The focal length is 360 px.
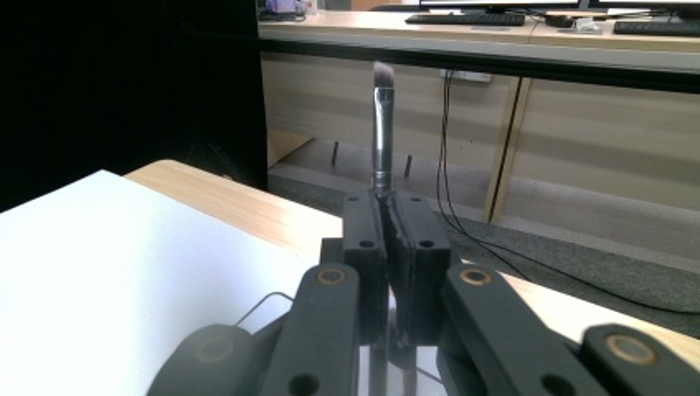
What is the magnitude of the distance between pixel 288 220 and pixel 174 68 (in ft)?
2.926

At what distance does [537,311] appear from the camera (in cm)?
33.7

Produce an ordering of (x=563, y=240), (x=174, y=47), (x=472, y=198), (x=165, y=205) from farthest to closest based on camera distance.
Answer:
(x=472, y=198) > (x=563, y=240) > (x=174, y=47) > (x=165, y=205)

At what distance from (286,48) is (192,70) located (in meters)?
0.317

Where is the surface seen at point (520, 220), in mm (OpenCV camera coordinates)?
(715, 92, 1483)

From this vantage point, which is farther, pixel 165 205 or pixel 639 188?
pixel 639 188

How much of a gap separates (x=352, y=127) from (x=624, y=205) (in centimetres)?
122.2

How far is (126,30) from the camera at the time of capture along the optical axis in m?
0.945

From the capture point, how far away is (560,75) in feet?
2.523

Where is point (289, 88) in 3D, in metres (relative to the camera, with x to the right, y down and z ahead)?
(-0.263, -0.491, 1.596)

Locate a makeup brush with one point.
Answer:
[380,134]

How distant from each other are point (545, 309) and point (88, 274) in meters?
0.456

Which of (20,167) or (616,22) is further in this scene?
(616,22)

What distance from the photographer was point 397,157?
194.1cm

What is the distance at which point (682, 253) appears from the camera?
50.72 inches

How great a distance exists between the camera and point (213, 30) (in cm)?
113.5

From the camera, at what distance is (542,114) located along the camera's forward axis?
46.56 inches

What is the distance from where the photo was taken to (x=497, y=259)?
132.6cm
